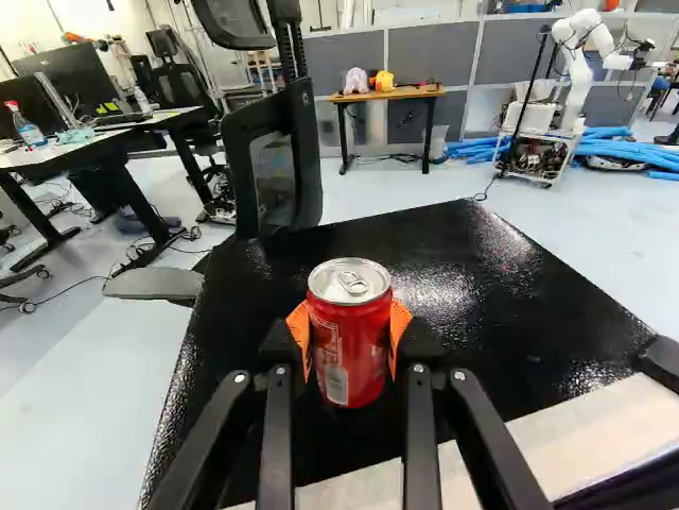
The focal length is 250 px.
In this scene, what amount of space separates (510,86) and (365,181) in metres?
1.667

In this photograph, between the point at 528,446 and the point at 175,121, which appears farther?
the point at 175,121

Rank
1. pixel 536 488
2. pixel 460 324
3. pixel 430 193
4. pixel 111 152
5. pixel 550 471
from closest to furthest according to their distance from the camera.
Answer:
1. pixel 536 488
2. pixel 550 471
3. pixel 460 324
4. pixel 111 152
5. pixel 430 193

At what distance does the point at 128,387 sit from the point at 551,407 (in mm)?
1460

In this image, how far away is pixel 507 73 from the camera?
2359 mm

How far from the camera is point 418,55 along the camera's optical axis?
2.330 meters

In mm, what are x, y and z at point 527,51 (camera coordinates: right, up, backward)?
(1599, 1944, -2215)

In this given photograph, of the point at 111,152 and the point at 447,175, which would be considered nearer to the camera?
the point at 111,152

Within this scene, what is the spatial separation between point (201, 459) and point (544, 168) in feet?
9.305

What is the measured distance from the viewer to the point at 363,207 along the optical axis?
2.178m

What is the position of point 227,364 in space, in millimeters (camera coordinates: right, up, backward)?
(-123, -98, -252)

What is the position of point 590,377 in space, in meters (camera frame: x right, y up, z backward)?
(0.207, -0.095, -0.213)

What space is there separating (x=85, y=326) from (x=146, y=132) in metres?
1.136

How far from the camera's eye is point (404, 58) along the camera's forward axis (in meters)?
2.354

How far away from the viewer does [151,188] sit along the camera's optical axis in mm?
2838

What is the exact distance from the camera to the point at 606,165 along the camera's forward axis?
2.319 metres

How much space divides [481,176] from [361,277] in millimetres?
2773

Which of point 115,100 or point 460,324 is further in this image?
point 115,100

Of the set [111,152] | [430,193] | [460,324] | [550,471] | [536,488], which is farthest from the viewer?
[430,193]

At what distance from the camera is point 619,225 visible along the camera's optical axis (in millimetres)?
1703

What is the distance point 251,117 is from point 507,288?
1.627ft

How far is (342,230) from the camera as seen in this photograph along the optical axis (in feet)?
1.387

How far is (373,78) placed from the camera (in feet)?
7.728
